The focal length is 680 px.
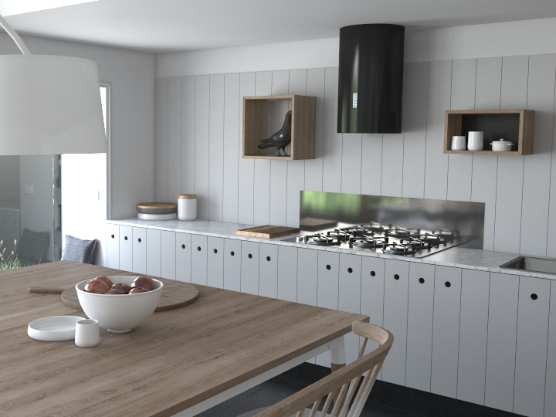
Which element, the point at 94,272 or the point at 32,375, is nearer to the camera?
the point at 32,375

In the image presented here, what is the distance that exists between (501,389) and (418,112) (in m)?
1.79

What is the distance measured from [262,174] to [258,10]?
67.8 inches

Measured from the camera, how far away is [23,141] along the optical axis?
6.22 feet

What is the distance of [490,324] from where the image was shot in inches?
151

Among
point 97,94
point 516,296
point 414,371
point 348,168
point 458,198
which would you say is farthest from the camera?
point 348,168

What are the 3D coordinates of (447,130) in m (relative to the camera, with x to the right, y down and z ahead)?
(1.02, -0.48, 4.22)

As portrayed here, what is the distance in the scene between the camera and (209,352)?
2.23 meters

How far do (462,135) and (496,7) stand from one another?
0.91 m

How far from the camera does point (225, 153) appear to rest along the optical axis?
5.48m

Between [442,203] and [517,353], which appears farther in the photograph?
[442,203]

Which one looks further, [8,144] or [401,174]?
[401,174]

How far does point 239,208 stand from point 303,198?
61cm

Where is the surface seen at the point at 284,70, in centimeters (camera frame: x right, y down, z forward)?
(4, -103, 510)

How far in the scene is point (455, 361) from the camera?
13.0 ft

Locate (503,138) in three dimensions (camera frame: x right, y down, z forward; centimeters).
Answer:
(136, -43, 428)

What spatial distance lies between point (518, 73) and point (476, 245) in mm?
1084

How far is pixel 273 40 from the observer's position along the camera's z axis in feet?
16.4

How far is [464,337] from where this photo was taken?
3.93m

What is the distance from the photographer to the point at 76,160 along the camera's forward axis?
223 inches

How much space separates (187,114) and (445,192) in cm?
228

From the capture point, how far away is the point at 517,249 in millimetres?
4295

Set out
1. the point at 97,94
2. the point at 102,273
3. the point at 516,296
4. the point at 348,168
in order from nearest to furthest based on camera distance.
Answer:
the point at 97,94 < the point at 102,273 < the point at 516,296 < the point at 348,168
